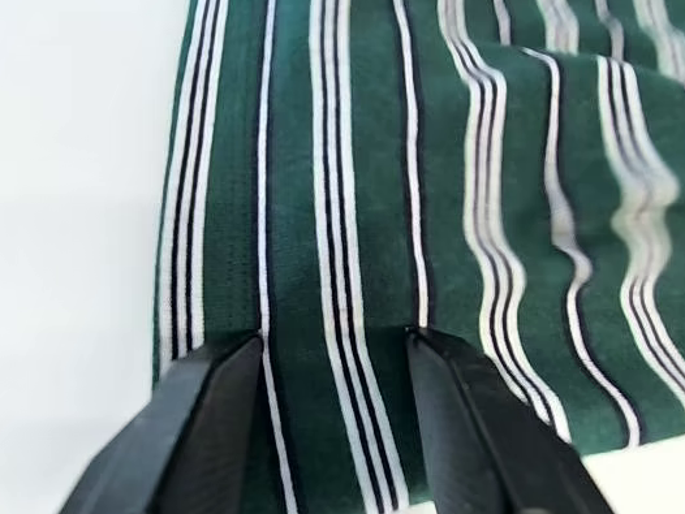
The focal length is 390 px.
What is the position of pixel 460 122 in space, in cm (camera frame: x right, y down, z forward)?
(3.6, -4.1, 12.5)

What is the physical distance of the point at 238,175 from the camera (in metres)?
0.107

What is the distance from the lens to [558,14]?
147 mm

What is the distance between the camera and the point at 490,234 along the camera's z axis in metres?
0.114

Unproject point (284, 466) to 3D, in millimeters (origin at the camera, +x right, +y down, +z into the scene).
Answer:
(-13, 48, 87)

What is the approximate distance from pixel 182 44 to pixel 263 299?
0.083m

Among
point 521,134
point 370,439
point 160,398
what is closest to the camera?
point 160,398

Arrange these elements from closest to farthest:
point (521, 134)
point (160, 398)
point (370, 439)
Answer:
point (160, 398) < point (370, 439) < point (521, 134)

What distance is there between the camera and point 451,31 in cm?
13.4

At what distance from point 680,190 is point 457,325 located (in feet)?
0.271

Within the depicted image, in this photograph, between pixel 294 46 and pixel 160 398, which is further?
pixel 294 46

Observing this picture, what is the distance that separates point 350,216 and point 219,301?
0.133 ft

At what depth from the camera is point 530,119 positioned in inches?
4.93

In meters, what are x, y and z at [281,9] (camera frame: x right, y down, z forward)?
(-0.018, -0.073, 0.126)

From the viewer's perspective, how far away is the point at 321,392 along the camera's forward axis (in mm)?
94

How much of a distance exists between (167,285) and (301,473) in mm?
55

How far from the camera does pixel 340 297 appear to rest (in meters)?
0.102

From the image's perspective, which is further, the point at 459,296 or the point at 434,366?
the point at 459,296

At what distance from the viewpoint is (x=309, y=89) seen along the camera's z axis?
0.119 metres

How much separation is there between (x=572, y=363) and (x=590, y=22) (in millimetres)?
123

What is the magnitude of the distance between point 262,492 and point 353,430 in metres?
0.024

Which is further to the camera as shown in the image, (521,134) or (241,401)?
(521,134)

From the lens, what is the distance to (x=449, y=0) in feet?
0.456
